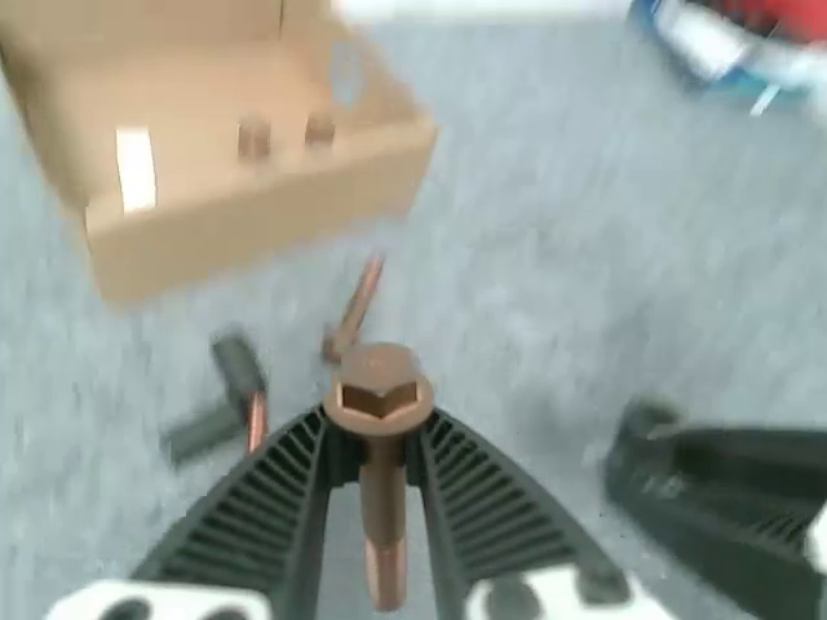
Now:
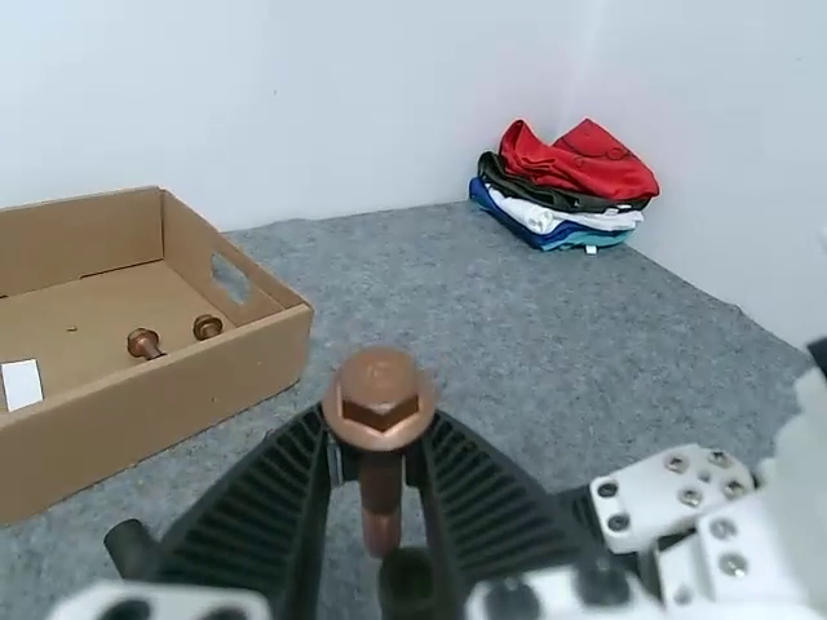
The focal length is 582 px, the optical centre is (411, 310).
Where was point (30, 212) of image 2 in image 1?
out of view
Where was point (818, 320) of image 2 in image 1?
out of view
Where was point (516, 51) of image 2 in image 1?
out of view
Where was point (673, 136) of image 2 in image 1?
out of view
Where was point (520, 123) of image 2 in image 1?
out of view
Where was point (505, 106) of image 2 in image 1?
out of view
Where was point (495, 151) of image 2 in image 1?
out of view
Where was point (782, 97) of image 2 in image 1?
out of view
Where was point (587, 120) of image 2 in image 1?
out of view
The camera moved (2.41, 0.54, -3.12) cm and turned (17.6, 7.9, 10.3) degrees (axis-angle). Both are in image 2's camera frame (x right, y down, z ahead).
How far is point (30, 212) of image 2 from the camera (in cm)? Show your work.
Match in image 1: out of view, so can't triangulate
Depth by eye ≈ 39.6 cm
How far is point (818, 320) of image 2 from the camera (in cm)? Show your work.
Match in image 1: out of view, so can't triangulate
Depth by eye ≈ 60.1 cm
